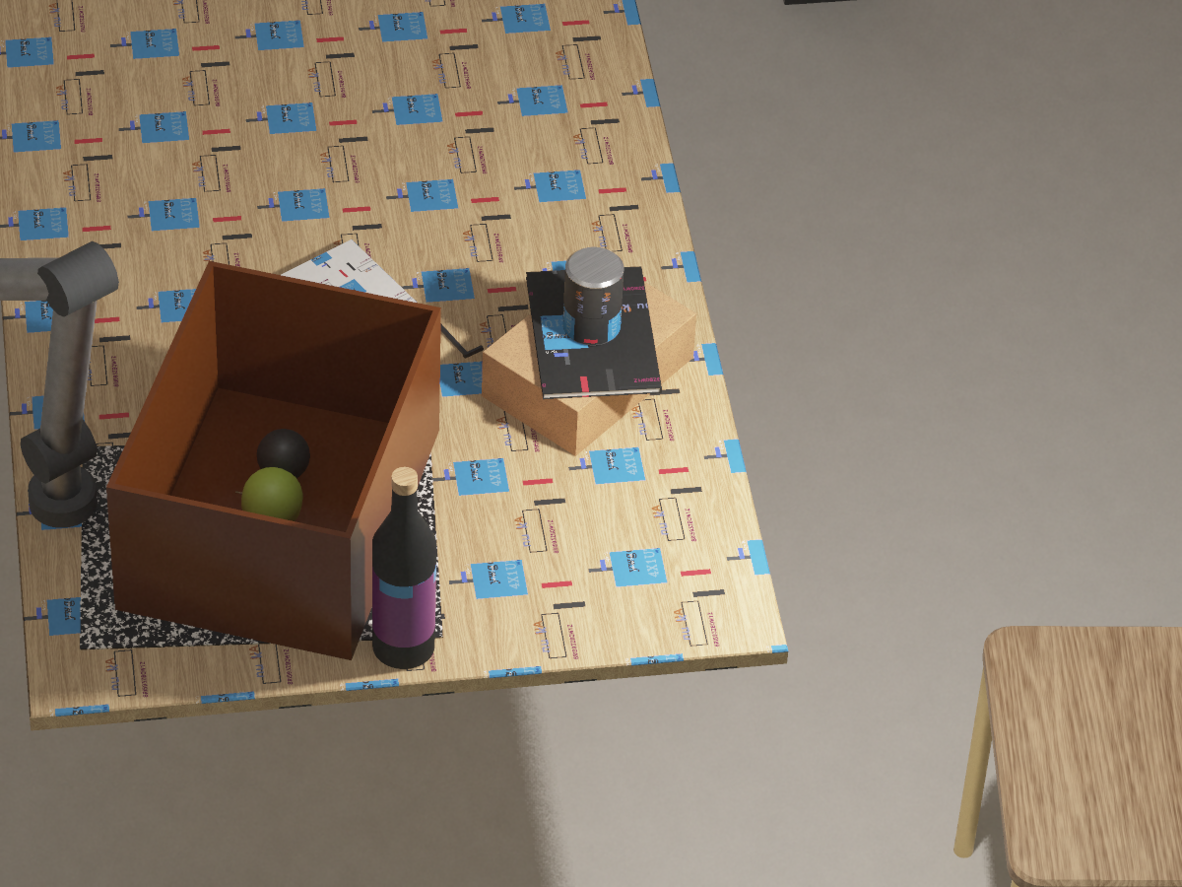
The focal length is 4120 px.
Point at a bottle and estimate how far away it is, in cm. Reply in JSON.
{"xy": [404, 579], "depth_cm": 486.2}
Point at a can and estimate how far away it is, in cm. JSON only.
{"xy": [593, 296], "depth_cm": 517.5}
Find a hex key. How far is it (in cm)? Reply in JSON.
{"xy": [458, 344], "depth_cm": 535.8}
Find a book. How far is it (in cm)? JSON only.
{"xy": [593, 363], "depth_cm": 522.3}
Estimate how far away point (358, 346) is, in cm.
517.1
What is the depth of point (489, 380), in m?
5.272
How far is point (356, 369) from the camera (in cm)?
520.1
